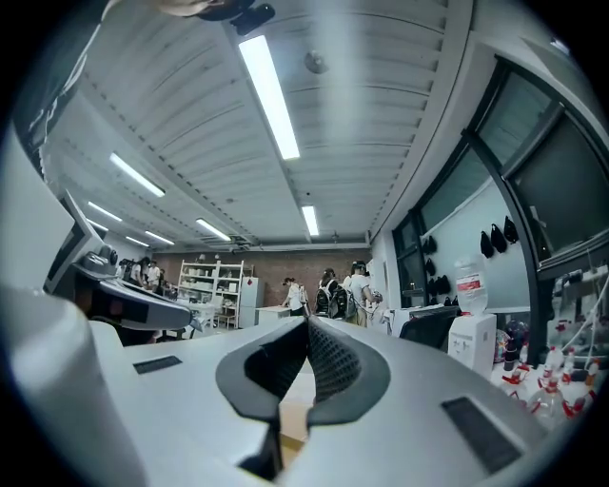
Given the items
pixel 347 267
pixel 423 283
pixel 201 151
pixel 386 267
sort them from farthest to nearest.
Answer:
pixel 347 267 > pixel 386 267 > pixel 423 283 > pixel 201 151

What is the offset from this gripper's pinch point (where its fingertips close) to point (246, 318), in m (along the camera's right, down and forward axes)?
(-1.829, 2.201, 3.845)

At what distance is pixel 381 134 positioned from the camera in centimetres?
166.1

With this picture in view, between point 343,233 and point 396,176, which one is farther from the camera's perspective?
point 343,233

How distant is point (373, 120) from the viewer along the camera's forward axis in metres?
1.48

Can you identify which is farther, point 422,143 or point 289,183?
point 289,183

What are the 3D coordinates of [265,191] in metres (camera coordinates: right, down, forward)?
(-0.897, -1.138, 2.917)

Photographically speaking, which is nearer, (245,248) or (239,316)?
(239,316)

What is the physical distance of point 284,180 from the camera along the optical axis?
2394 millimetres

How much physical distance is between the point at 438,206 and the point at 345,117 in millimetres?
2122

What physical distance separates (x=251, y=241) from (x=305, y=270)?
2.18m

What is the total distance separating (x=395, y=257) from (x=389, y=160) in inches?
97.93

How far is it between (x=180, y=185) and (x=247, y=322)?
405.2cm

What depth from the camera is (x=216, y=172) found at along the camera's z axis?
2.33 meters

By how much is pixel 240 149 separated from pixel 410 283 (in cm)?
429.5

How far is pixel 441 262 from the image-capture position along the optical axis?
6.270 ft

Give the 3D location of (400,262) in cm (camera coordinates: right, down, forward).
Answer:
(242.3, 47.6, 335.2)

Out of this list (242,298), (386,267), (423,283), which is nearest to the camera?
(423,283)

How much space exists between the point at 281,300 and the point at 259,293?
0.78m

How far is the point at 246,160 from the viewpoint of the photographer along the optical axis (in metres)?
2.15

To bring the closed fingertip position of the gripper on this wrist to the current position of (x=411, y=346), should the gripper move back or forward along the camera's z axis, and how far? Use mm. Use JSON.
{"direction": "back", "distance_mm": 54}

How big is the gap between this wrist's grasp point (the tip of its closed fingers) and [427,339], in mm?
1150

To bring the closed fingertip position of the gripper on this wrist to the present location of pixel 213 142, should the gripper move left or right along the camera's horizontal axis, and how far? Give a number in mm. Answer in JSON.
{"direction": "left", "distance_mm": 1450}

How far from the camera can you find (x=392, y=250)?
3575 mm

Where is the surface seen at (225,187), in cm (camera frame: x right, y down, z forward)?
(-175.7, -122.3, 273.5)

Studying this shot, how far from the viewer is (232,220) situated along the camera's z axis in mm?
3979

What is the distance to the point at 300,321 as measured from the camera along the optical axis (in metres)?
0.10
